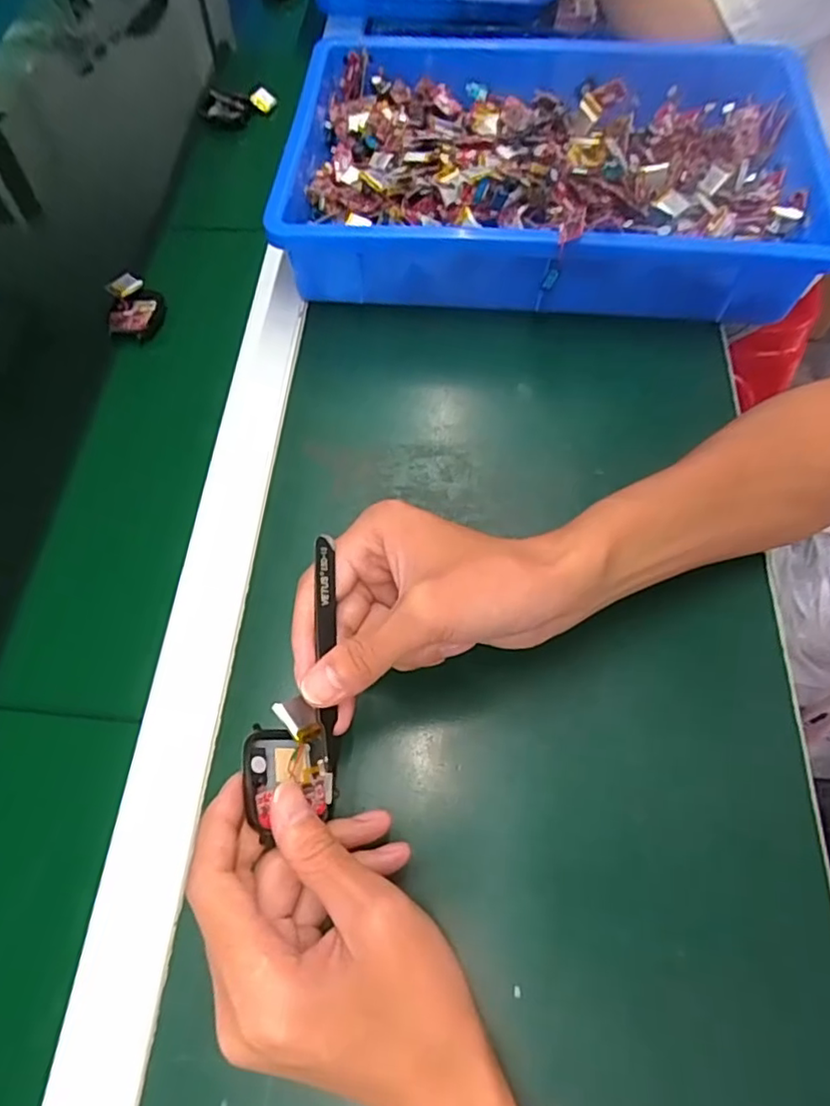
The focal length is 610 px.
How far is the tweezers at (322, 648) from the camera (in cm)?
27.8
